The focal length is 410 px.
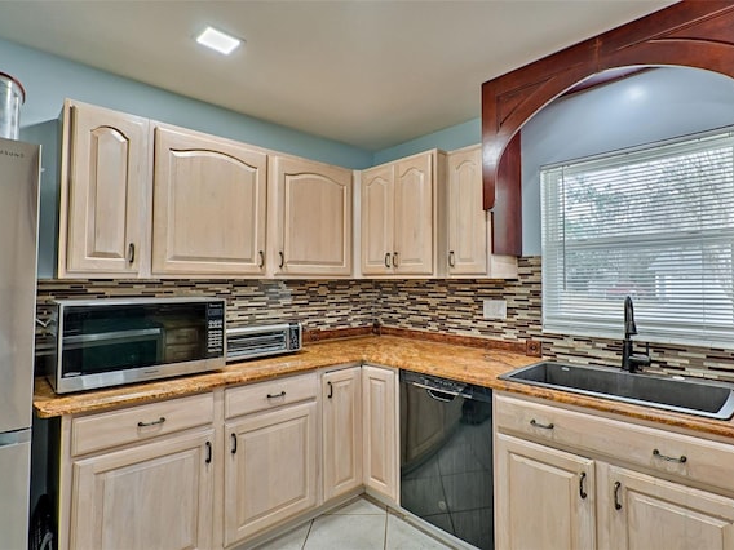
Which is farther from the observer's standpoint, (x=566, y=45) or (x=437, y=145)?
(x=437, y=145)

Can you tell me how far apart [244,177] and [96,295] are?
3.11 feet

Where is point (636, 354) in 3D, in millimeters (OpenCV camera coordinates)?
(1309, 385, 1933)

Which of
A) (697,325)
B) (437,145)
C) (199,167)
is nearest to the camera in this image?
(697,325)

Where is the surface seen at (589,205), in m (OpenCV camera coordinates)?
(1.20, -0.37, 2.14)

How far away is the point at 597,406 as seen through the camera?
1466 millimetres

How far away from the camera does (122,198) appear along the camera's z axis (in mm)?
1901

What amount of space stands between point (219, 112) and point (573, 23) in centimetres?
195

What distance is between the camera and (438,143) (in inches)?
114

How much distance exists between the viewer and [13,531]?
1.41m

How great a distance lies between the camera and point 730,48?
1.42 meters

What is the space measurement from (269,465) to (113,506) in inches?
26.0

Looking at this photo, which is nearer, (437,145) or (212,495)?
(212,495)

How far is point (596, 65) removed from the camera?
175 centimetres

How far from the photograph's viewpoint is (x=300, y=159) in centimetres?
250

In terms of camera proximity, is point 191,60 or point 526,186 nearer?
point 191,60

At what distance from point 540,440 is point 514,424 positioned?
0.12 m

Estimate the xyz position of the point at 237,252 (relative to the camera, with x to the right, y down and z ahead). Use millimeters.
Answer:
(-707, -124, 2255)

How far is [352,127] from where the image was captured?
2824 mm

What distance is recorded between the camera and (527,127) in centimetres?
240

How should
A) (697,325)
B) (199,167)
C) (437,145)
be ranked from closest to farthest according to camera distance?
(697,325)
(199,167)
(437,145)

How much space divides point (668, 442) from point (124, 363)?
2.09 m

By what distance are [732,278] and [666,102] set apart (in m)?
0.85
